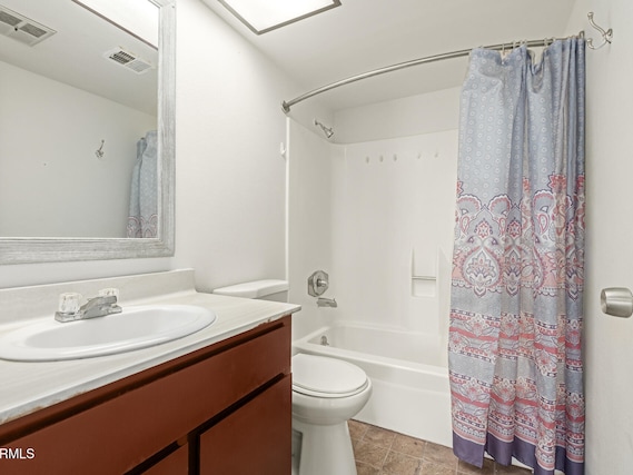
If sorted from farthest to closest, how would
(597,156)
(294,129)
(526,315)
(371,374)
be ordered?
1. (294,129)
2. (371,374)
3. (526,315)
4. (597,156)

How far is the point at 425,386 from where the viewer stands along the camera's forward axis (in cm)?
165

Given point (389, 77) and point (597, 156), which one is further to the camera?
point (389, 77)

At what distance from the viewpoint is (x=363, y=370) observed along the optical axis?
1617 mm

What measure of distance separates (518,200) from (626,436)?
0.88 meters

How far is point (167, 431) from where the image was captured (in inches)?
26.3

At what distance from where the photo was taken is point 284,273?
6.75ft

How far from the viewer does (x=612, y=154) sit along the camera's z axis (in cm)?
102

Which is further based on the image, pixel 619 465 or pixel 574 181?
pixel 574 181

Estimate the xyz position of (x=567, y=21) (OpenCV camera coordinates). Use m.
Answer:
(1.26, -1.08, 1.56)

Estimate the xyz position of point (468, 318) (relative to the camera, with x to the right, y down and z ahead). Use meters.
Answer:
(0.67, 0.36, 1.37)

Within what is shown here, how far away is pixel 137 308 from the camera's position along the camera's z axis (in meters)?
1.02

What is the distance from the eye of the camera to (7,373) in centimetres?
56

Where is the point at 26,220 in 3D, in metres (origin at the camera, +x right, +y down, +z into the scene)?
(-0.87, -0.05, 0.90)

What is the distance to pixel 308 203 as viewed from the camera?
2.34 meters

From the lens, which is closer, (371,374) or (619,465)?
(619,465)

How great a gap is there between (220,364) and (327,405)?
2.14 ft

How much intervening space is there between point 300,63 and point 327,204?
1.08 m

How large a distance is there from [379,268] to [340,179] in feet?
2.77

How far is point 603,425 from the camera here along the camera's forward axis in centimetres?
106

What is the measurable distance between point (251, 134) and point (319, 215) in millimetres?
939

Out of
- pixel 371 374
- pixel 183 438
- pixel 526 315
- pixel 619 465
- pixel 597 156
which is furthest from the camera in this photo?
pixel 371 374

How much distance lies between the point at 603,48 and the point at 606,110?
0.22 meters
